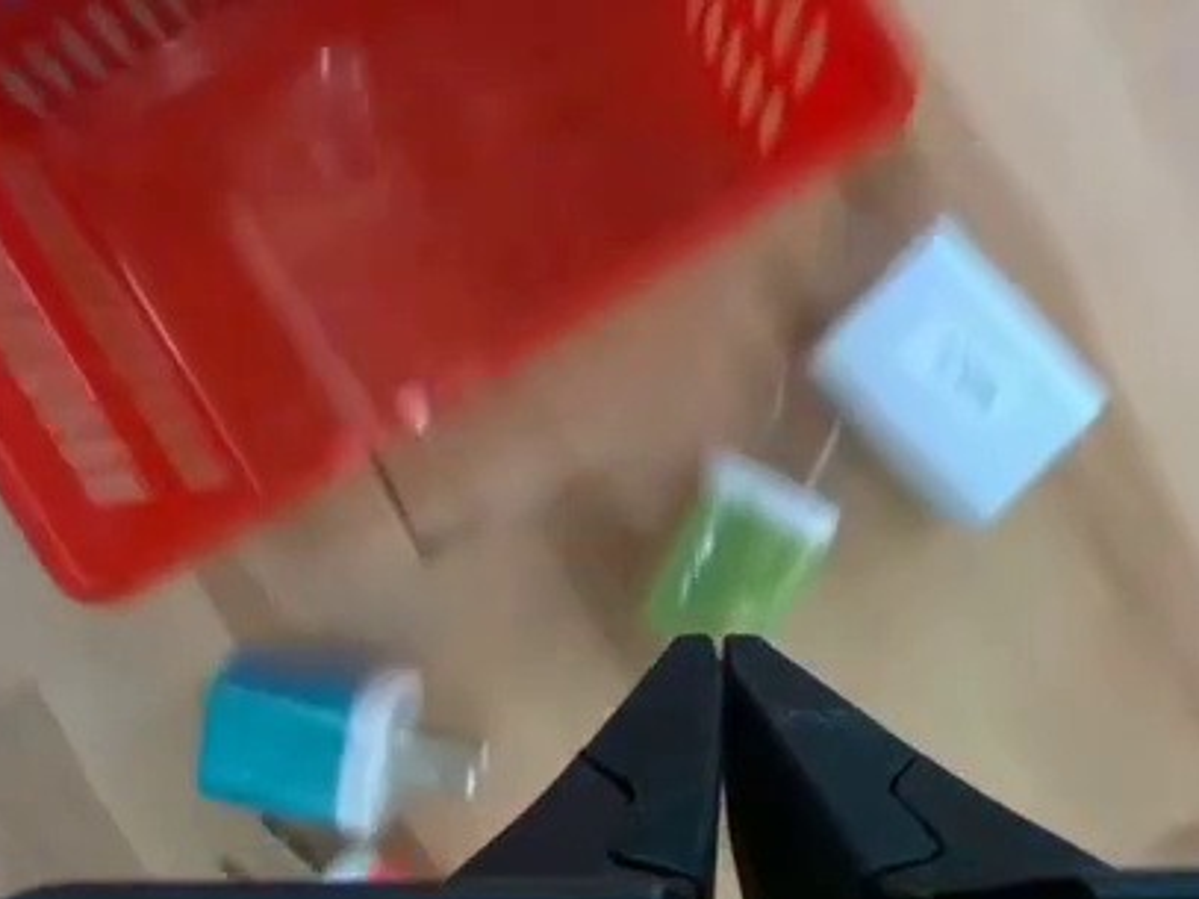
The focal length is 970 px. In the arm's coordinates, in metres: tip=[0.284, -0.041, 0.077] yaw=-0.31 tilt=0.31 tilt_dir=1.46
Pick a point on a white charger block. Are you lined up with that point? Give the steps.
White charger block: at (950, 369)
Where the gripper would land: (728, 596)
Offset right in the picture ~ 0.043 m
Offset up in the picture ~ 0.045 m
Picture right, in the arm's axes = (cos(yaw), sin(yaw)) = (cos(-0.31), sin(-0.31)) = (0.952, -0.305)
Picture up, in the arm's axes = (-sin(yaw), cos(yaw)) = (0.305, 0.952)
Move = offset right * picture right + offset up * picture up = 0.043 * (0.952, -0.305) + 0.045 * (0.305, 0.952) = (0.055, 0.030) m
New position = tip + move = (0.284, -0.041) + (0.055, 0.030) = (0.339, -0.011) m
Length of the move = sqrt(0.055**2 + 0.030**2) = 0.063 m
Lined up (within 0.02 m)? 0.063 >= 0.02, so no
